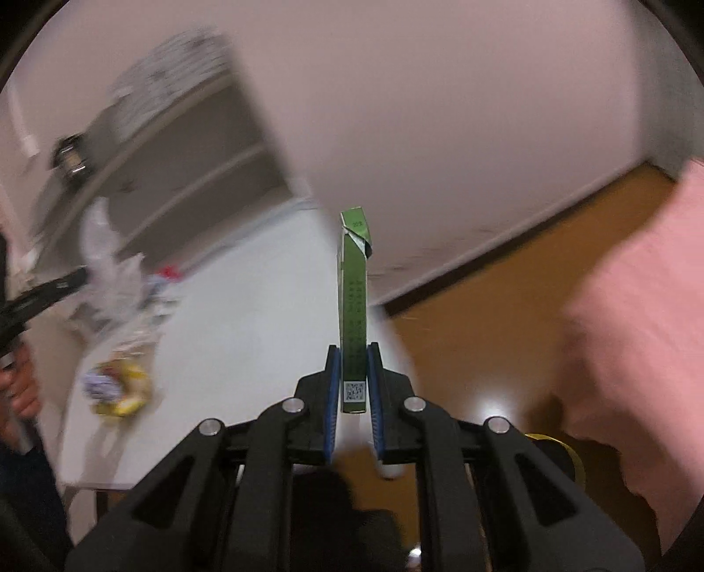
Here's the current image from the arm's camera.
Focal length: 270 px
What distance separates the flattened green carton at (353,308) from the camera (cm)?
It's about 11.3 centimetres away.
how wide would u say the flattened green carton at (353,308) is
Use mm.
Approximately 12 millimetres.
